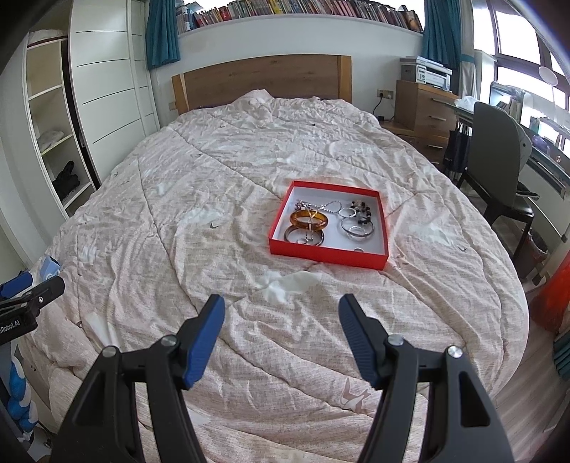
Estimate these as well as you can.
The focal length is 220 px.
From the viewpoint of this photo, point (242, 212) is 46.5 cm away.
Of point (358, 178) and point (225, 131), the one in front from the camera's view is point (358, 178).
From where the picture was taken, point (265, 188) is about 53.9 cm away.
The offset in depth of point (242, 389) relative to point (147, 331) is -6.6 cm.
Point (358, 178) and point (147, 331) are 60.3 cm apart.
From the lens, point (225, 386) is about 21.7 cm away.
